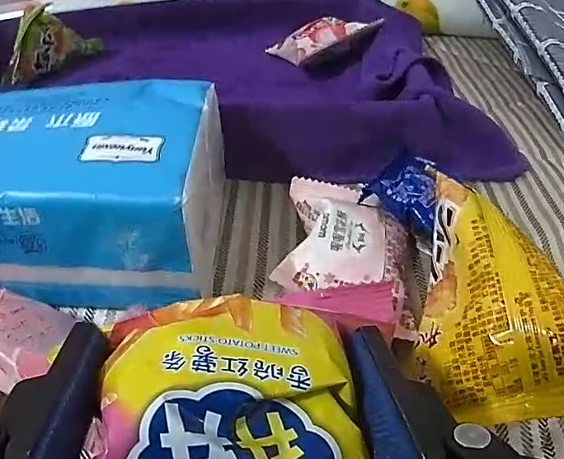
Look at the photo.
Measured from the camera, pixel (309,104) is 22 cm away.
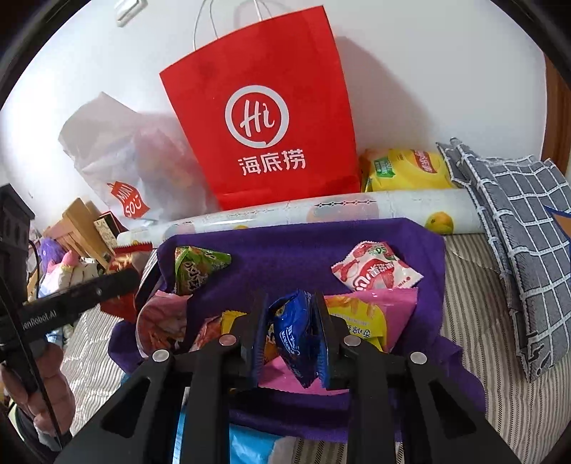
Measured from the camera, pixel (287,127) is 23 cm away.
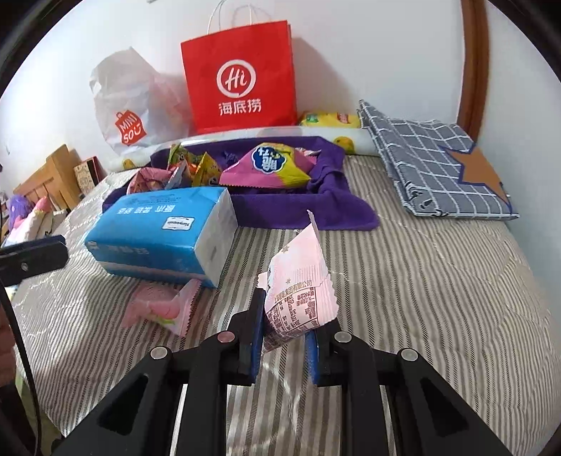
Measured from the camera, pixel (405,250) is 20 cm away.
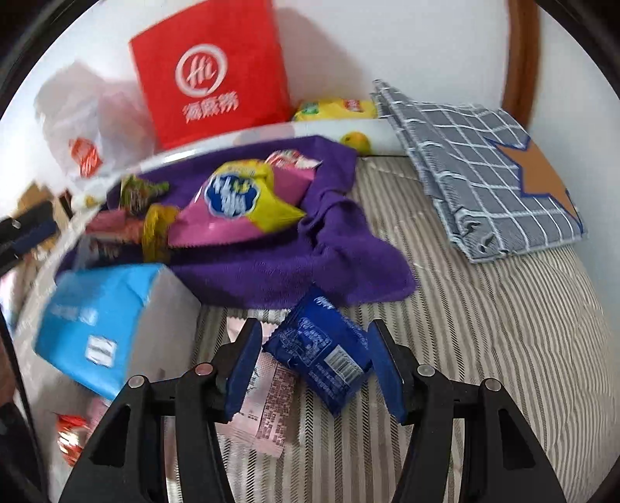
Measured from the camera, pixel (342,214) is 16 cm away.
